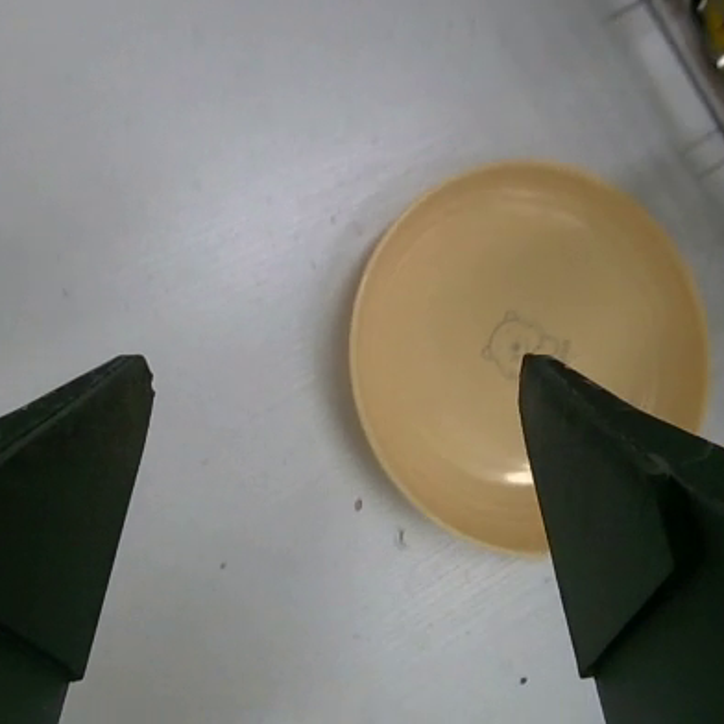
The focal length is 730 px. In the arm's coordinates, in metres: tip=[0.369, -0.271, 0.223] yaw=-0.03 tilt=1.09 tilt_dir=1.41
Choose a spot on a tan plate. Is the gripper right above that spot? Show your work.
Tan plate: at (514, 261)
Spot straight below the gripper: (241, 400)
Error right in the picture ≈ 0.143 m
Error up in the picture ≈ 0.073 m
Picture right, in the arm's axes = (cos(yaw), sin(yaw)) = (cos(-0.03), sin(-0.03)) = (1.000, -0.030)
Picture up, in the arm's axes = (-sin(yaw), cos(yaw)) = (0.030, 1.000)
Move = error right × picture right + error up × picture up = 0.143 × (1.000, -0.030) + 0.073 × (0.030, 1.000) = (0.145, 0.069) m
Target = tip + move = (0.369, -0.271) + (0.145, 0.069) = (0.514, -0.202) m
Distance to move = √(0.145² + 0.069²) = 0.161 m
Lined up (within 0.02 m)? 0.161 ≥ 0.02, so no
